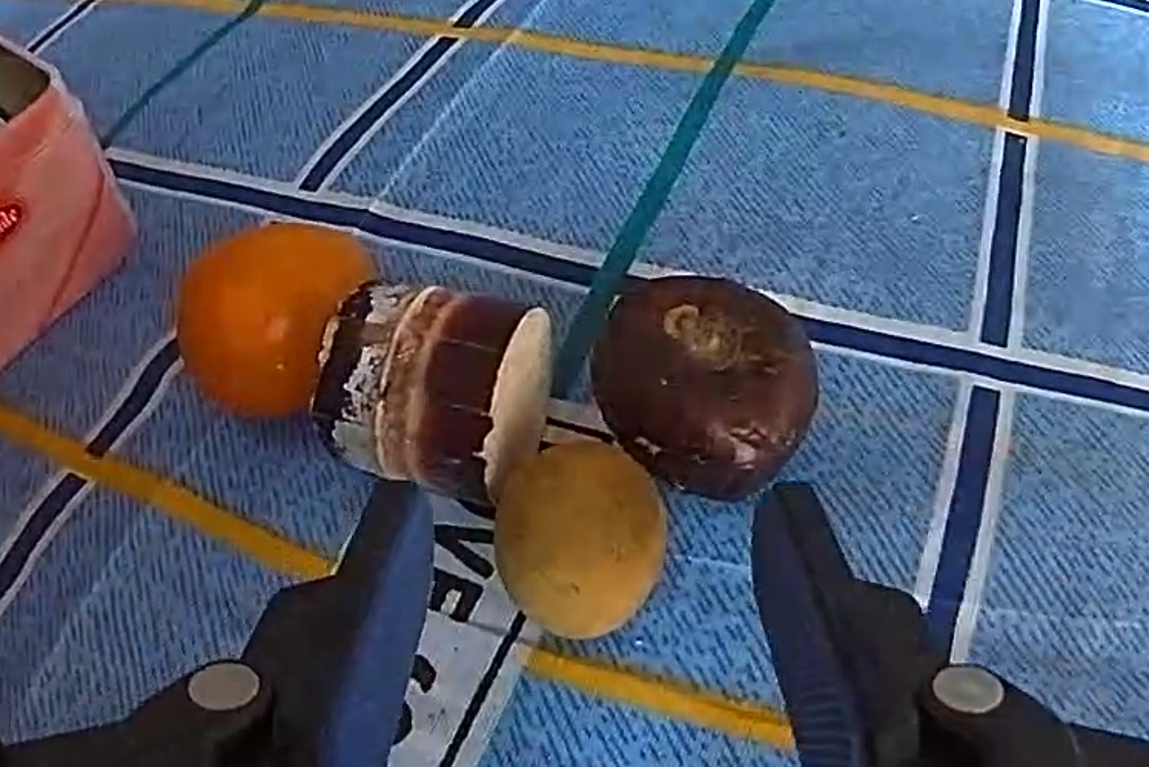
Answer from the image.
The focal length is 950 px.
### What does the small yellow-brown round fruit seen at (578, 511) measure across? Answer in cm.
2.4 cm

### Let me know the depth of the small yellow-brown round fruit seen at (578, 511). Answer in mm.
130 mm

